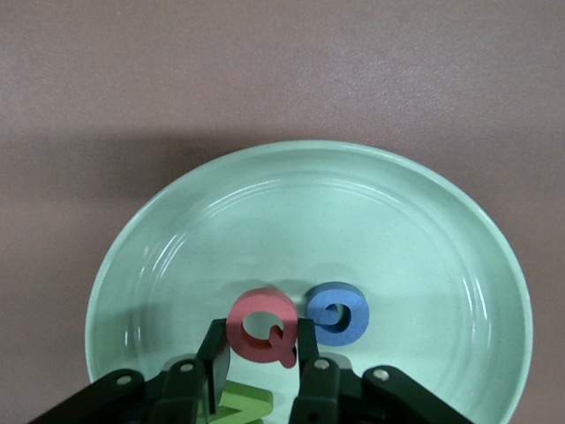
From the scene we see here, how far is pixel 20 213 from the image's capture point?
0.161 meters

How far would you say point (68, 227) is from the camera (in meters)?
0.162

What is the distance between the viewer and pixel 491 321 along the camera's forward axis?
0.157 meters

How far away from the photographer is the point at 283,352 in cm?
14.9

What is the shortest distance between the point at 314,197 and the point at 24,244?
0.142 metres

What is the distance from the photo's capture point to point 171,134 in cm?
15.2

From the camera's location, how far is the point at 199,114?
15.0cm

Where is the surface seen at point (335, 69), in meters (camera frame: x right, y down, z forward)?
(0.022, -0.061, 0.145)

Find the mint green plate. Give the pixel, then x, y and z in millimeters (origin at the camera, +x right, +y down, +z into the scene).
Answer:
(380,221), at (44, 4, 158)

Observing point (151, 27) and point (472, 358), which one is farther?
point (472, 358)

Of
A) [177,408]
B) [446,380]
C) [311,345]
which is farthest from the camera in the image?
[446,380]

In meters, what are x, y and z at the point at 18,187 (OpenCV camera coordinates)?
(-0.124, -0.012, 0.158)

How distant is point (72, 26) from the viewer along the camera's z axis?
0.141 meters

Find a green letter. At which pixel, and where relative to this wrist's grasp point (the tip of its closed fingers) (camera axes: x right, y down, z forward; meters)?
(240,405), offset (-0.012, 0.040, 0.013)

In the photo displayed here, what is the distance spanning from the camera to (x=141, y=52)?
144 millimetres

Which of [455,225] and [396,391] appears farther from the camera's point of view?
[455,225]

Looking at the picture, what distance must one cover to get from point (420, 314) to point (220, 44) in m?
0.156

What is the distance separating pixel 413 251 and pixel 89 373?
15.7 cm

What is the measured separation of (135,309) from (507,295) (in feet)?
0.552
